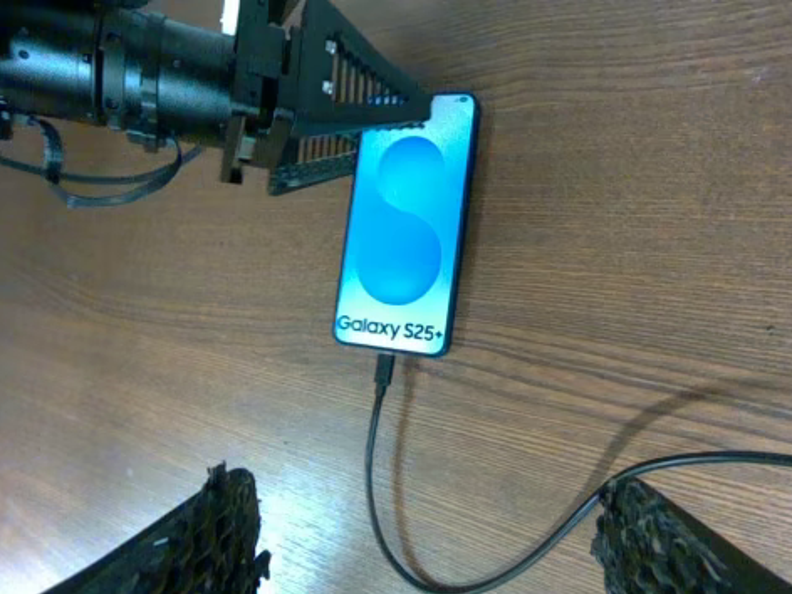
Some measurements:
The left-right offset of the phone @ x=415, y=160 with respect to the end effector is 16 millimetres left.
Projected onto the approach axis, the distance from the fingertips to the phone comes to 274 millimetres.
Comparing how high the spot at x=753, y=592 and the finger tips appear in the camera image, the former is lower.
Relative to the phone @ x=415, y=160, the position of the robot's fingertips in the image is lower.
